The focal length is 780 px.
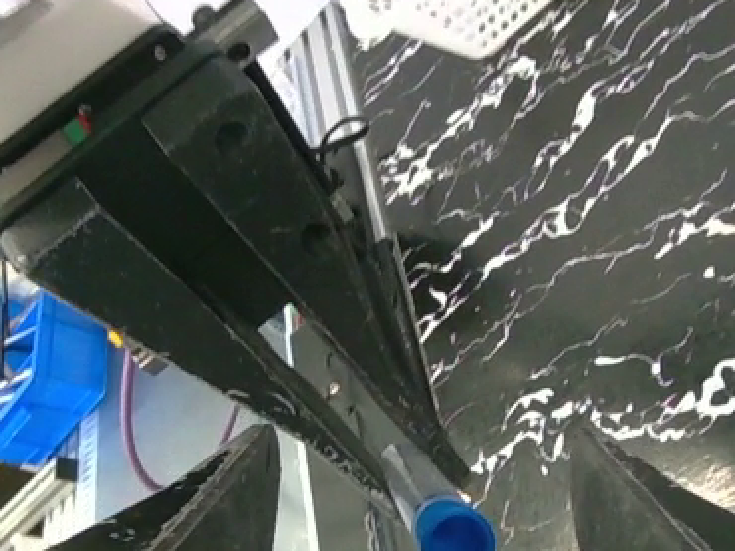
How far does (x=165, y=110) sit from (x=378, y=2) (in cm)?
45.0

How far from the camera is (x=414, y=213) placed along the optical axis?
611mm

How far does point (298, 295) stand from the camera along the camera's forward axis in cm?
18.6

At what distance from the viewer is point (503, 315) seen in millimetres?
500

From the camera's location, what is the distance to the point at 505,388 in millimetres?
476

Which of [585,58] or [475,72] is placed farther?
[475,72]

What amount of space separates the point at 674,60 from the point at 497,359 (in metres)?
0.21

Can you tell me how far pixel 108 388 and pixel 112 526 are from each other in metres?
0.87

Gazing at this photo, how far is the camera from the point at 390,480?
0.19 metres

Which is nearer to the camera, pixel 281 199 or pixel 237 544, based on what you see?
pixel 237 544

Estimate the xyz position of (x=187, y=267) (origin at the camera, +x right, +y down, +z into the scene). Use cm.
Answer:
(-4.2, -0.2, 19.0)

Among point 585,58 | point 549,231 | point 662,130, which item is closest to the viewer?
point 662,130

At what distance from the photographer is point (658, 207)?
1.447ft

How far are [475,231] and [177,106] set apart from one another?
0.41 metres

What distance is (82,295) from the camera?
16.6 cm

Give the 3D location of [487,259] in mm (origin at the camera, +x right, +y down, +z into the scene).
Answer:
(83, -11, 531)

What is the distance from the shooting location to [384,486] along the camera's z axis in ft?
0.66

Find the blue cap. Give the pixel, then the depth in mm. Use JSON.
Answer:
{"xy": [455, 544], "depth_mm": 134}
